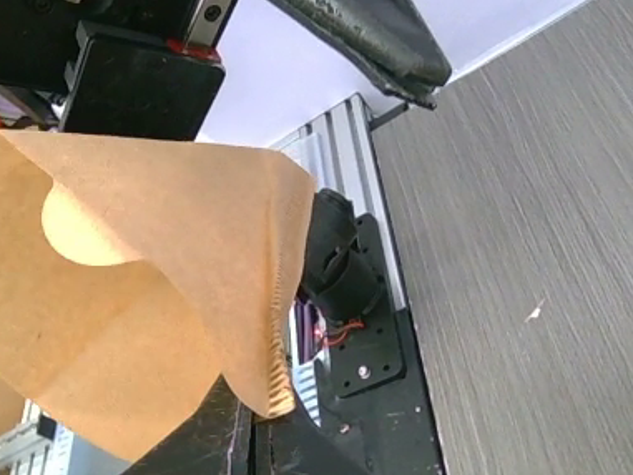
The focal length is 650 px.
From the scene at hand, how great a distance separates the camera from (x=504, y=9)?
30.47 inches

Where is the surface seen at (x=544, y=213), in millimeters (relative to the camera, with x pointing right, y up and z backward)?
(192, 19, -572)

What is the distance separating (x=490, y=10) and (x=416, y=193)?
251 millimetres

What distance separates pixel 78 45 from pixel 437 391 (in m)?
0.411

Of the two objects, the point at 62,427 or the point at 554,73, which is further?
the point at 62,427

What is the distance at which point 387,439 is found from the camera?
52.6cm

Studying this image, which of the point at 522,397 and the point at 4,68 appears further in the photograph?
the point at 522,397

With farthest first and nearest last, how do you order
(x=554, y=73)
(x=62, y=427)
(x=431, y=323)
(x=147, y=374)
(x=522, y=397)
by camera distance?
(x=62, y=427), (x=554, y=73), (x=431, y=323), (x=522, y=397), (x=147, y=374)

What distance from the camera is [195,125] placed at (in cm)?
24.0

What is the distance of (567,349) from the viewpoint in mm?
489

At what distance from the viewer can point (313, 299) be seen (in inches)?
22.95

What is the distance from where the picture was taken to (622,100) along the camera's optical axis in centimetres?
59.3

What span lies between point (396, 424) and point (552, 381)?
12.7 centimetres

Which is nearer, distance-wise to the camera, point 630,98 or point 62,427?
point 630,98

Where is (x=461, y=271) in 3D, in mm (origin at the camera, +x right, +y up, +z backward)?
(127, -31, -586)

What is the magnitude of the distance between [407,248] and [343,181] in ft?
0.490

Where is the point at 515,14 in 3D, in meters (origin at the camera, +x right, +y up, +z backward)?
(0.224, 0.251, -0.780)

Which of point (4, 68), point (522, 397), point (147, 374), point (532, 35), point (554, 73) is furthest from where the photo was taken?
point (532, 35)

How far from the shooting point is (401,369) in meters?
0.553

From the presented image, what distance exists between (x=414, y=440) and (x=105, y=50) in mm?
406

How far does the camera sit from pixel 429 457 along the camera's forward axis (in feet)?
1.632

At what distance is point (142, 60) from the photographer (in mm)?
211

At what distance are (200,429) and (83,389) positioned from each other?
0.061 metres
